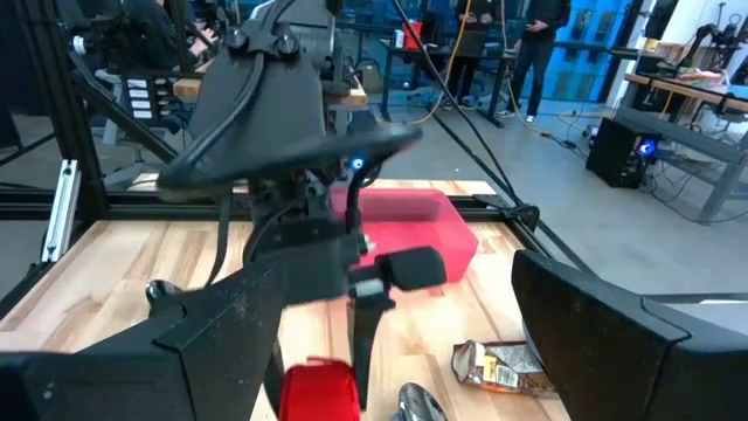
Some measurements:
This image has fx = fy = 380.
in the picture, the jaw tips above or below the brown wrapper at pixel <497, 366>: Above
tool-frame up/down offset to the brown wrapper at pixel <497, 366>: Down by 0.247 meters
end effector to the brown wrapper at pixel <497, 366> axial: 0.226 meters
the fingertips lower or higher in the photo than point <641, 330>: Higher
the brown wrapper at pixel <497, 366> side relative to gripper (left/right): Right
